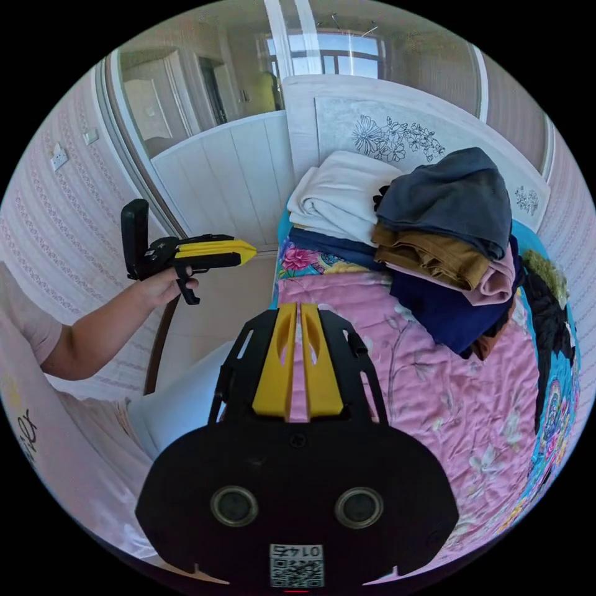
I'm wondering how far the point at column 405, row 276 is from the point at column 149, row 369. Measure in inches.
56.8 inches
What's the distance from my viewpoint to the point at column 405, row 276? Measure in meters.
0.276 meters
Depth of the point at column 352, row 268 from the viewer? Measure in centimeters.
40.2 centimeters
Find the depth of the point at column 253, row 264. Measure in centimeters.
129.5 centimeters
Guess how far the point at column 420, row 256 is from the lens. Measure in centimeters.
20.7 centimeters
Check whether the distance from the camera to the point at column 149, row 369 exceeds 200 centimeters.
no
